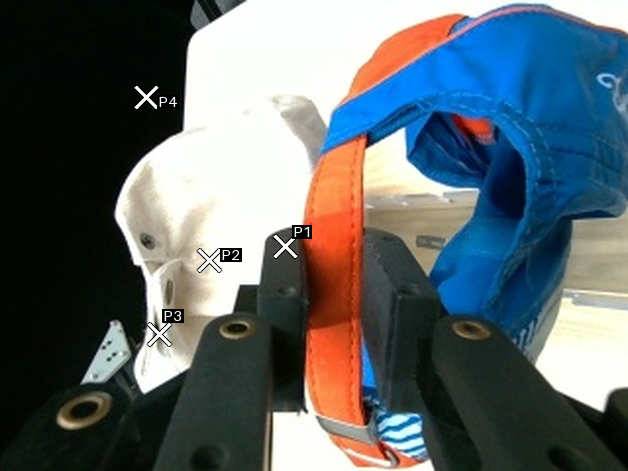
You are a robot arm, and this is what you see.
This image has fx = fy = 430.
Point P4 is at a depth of 123cm.
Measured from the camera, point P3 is 22cm away.
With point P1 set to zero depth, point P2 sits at 13cm.
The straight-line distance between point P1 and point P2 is 14cm.
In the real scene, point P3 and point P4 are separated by 119cm, point to point.
